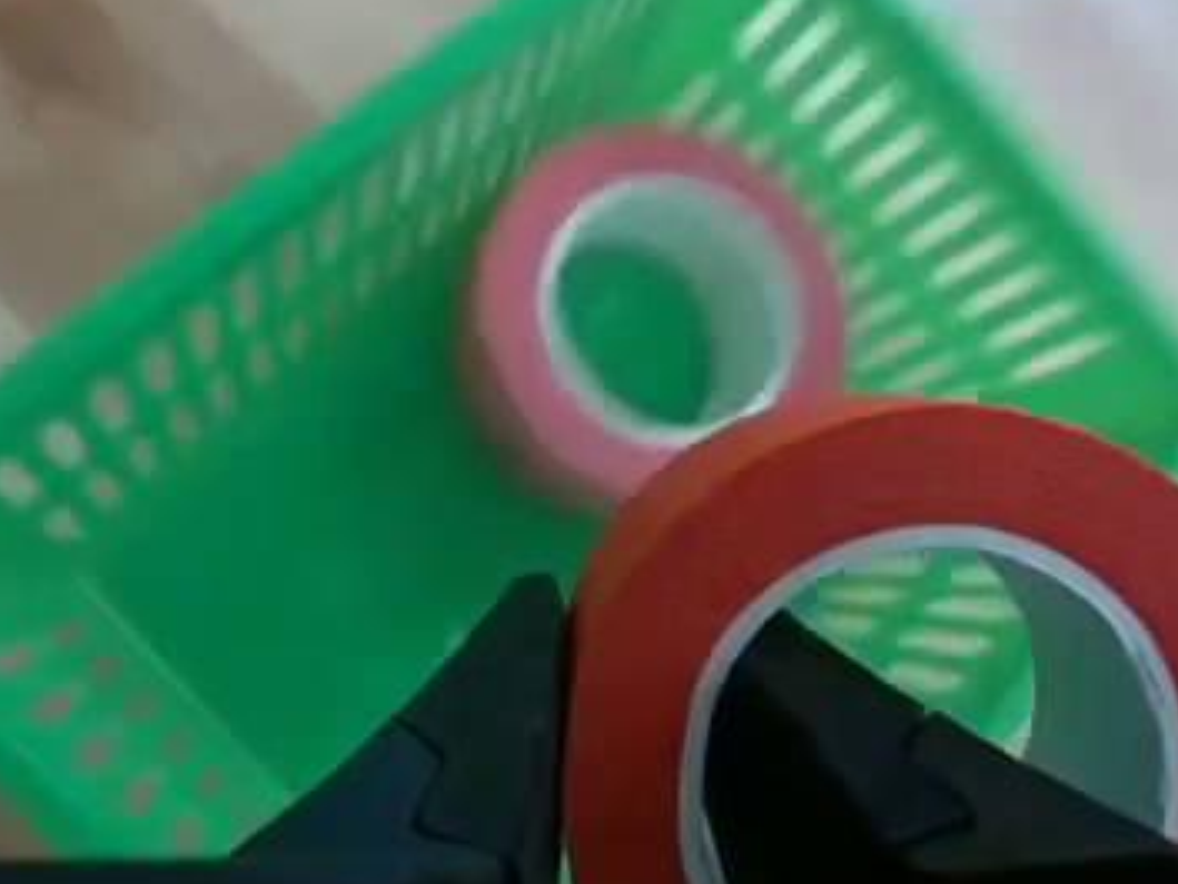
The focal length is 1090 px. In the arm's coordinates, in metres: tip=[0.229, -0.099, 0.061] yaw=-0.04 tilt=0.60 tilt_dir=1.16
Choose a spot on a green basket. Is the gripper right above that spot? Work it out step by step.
Green basket: at (161, 568)
Going straight down, the gripper lands at: (500, 651)
Offset right in the image ≈ -0.053 m
Offset up in the image ≈ 0.011 m
Image right, in the arm's axes = (cos(yaw), sin(yaw)) = (cos(-0.04), sin(-0.04)) = (0.999, -0.040)
Image up, in the arm's axes = (-sin(yaw), cos(yaw)) = (0.040, 0.999)
Move = offset right × image right + offset up × image up = -0.053 × (0.999, -0.040) + 0.011 × (0.040, 0.999) = (-0.053, 0.013) m
Goal = tip + move = (0.229, -0.099) + (-0.053, 0.013) = (0.176, -0.086) m
Length of the move = √((-0.053)² + 0.013²) = 0.055 m
Lined up (within 0.02 m)? 0.055 ≥ 0.02, so no
